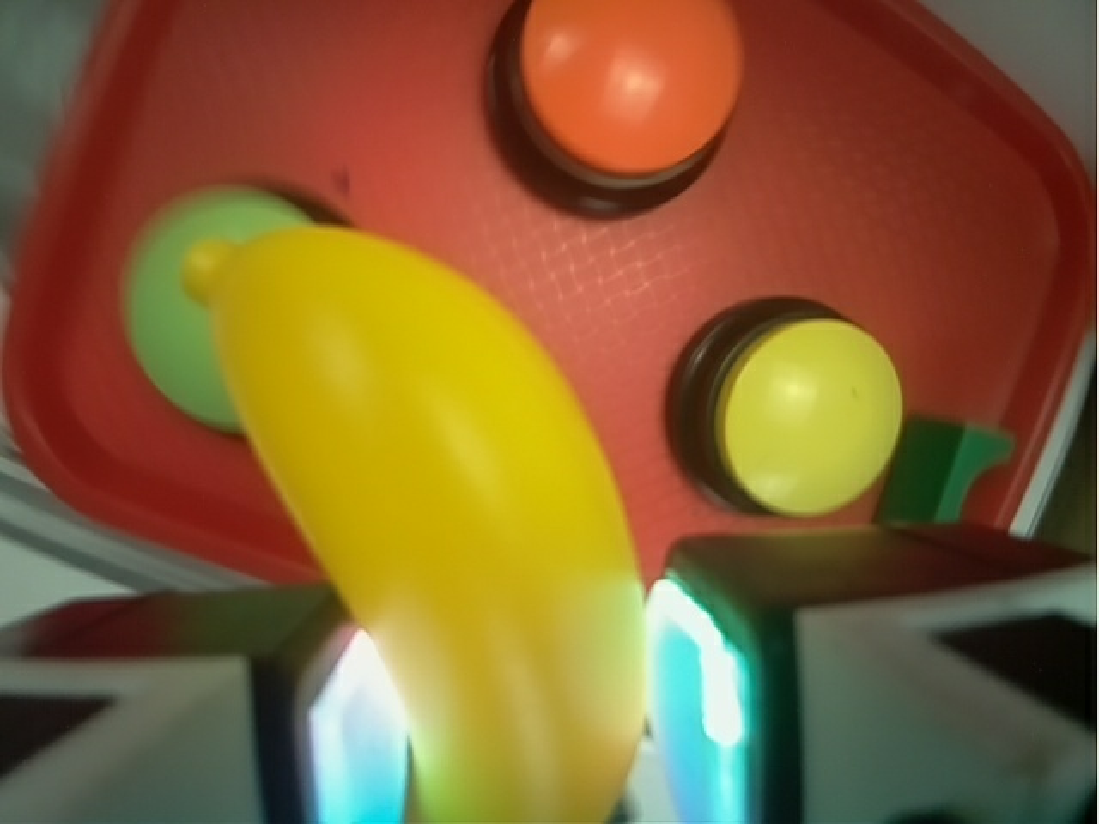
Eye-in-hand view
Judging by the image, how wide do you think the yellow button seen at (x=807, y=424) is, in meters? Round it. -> Probably around 0.07 m.
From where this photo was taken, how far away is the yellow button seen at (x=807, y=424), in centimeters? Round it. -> I'd estimate 19 cm.
